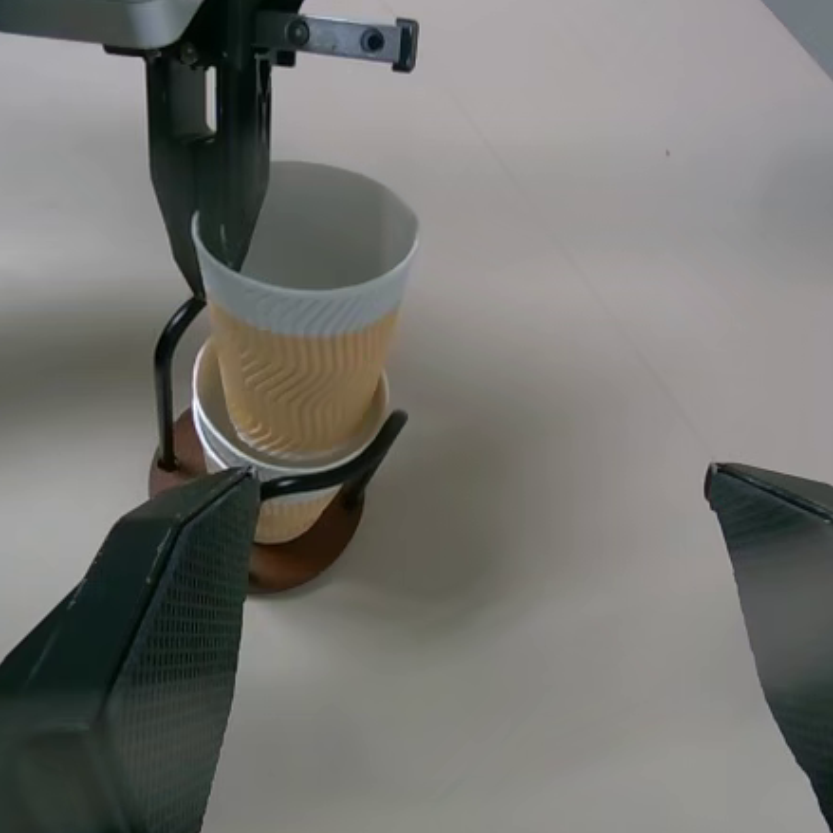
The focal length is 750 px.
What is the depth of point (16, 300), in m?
0.37
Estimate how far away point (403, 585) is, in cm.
36.3
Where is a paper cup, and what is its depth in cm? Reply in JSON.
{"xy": [306, 315], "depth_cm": 20.8}
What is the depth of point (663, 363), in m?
0.47
